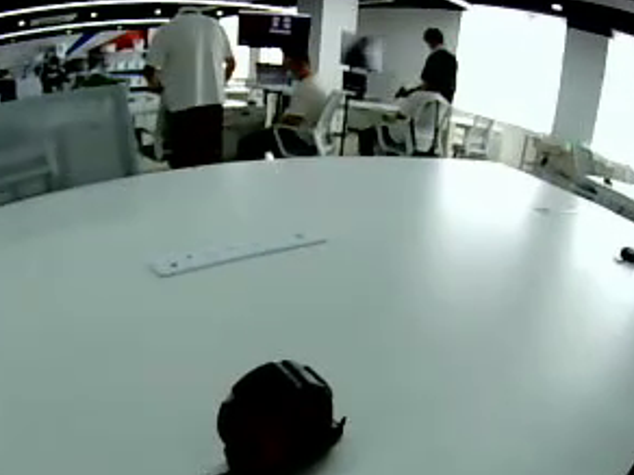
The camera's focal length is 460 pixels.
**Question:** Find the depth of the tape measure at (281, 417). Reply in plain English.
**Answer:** Its depth is about 0.29 m.

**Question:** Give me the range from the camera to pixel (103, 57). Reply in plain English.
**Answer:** Close to 5.70 m.

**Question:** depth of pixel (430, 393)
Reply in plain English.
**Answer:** Approximately 0.43 m.

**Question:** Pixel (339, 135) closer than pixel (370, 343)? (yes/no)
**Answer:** No

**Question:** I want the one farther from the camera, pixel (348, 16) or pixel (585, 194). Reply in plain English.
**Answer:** I'd go with pixel (348, 16).

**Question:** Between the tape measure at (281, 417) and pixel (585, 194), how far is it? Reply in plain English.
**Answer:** That's roughly 3.41 m.

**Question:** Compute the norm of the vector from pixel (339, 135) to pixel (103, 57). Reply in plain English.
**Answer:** About 3.66 m.

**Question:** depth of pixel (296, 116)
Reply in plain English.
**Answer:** Close to 4.10 m.

